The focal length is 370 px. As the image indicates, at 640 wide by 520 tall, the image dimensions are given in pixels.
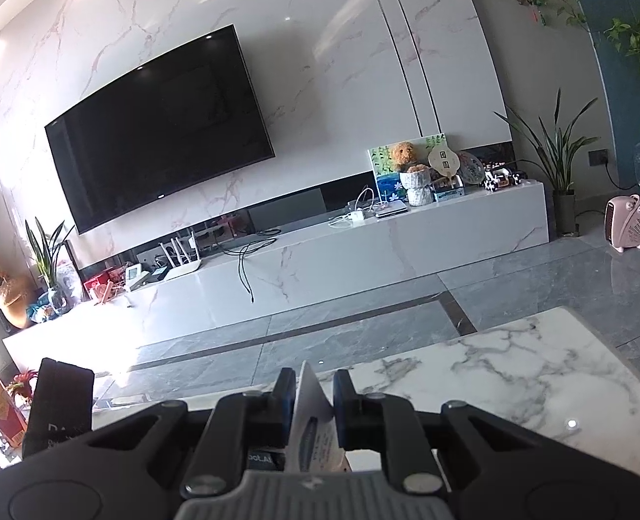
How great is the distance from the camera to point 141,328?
1772mm

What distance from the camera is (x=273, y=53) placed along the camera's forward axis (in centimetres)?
157.7

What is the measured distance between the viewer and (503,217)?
5.092 ft

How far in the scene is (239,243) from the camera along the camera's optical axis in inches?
73.46

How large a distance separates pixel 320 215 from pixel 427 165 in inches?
23.43

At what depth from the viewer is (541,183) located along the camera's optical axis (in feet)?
4.912

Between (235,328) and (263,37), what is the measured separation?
1.426 meters

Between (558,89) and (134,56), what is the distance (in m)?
2.177

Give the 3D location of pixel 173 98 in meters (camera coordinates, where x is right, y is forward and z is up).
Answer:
(-0.695, 1.556, 0.784)

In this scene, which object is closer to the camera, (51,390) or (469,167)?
(51,390)

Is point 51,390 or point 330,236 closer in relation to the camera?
point 51,390

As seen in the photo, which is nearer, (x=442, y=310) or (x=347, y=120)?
(x=442, y=310)

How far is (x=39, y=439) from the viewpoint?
11.5 centimetres

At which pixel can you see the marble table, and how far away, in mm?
(544, 377), 344 mm

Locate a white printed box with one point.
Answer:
(312, 431)

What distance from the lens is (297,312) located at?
169.1cm

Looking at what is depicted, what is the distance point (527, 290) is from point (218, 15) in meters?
1.884

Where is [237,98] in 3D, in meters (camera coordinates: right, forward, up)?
(-0.374, 1.557, 0.748)

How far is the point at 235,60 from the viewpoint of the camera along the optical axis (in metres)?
1.497
